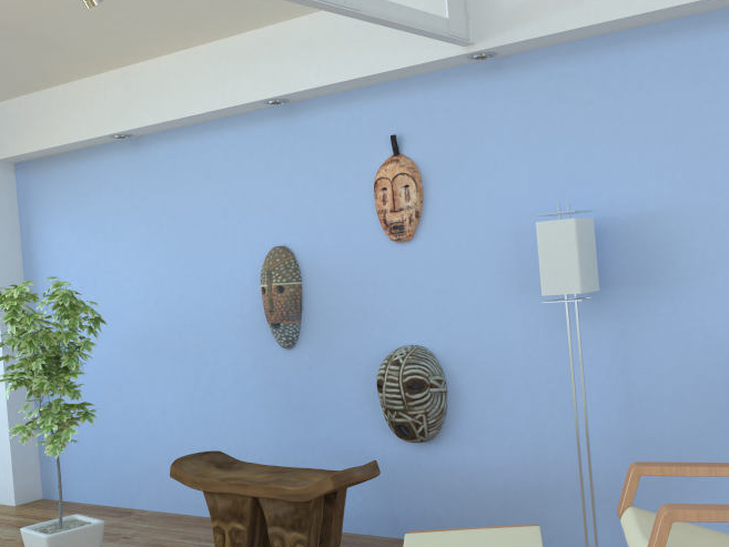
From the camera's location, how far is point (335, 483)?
13.2 ft

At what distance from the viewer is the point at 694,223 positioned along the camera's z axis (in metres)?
3.83

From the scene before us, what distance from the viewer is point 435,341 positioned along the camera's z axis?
460 centimetres

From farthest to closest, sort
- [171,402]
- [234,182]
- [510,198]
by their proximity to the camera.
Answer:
[171,402]
[234,182]
[510,198]

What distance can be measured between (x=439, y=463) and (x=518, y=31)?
1998 mm

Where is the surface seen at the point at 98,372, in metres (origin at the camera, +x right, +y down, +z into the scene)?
(-1.63, 0.61, 6.10)

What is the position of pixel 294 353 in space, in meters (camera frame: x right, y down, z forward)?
(-0.36, 0.42, 5.13)

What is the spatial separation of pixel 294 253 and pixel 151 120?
3.69ft

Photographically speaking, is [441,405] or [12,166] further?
[12,166]

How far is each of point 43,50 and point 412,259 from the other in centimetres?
244

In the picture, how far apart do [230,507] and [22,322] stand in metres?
1.23

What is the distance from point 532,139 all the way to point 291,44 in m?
1.31

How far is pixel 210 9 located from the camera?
478 cm

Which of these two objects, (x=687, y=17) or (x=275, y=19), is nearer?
(x=687, y=17)

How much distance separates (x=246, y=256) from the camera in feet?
17.4

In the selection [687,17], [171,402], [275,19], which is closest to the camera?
[687,17]

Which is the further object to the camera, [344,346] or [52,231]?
[52,231]

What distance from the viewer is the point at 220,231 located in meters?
5.41

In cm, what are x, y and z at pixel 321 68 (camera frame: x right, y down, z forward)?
(-20, -97, 467)

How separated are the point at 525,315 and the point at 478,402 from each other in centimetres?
47

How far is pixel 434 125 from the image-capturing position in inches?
179

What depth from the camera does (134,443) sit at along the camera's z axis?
593 centimetres

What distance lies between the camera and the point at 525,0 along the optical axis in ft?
13.1
